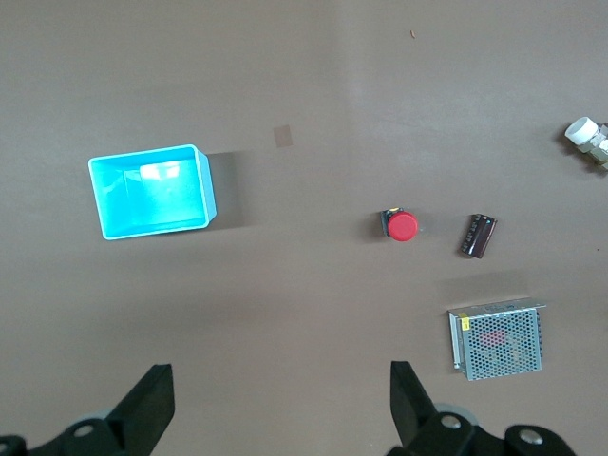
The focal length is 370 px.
[request] How wide is the red button @ (402, 225) from the gripper's point of view? Measure in mm.
[reply] 38 mm
